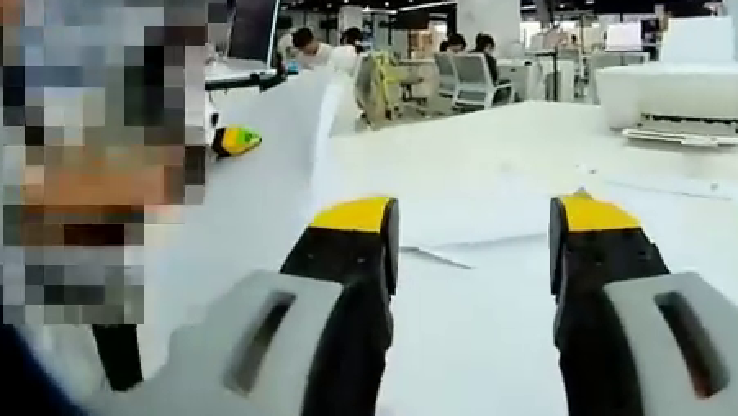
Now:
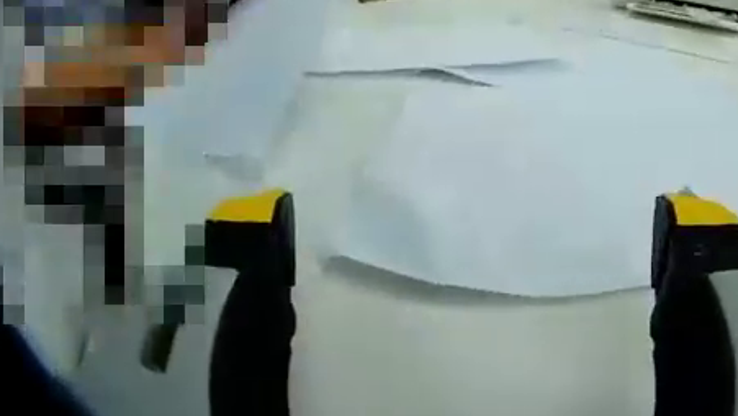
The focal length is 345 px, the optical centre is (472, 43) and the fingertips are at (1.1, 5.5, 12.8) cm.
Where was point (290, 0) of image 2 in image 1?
[270, 174]
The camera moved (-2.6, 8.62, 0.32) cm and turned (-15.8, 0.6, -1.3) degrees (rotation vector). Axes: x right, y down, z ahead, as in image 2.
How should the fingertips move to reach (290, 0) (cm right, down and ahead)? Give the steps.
Match in image 1: (270, 174)
Lens distortion: too large to triangulate
Depth by eye ≈ 29.1 cm
Right of the camera ≈ -17.2 cm
Down from the camera ≈ -4.0 cm
From the fingertips = (right, down, depth) - fingertips = (-17.2, -4.0, 29.1) - (1.1, 5.5, 12.8) = (-18.3, -9.5, 16.3) cm
Is that point where the fingertips would close? no
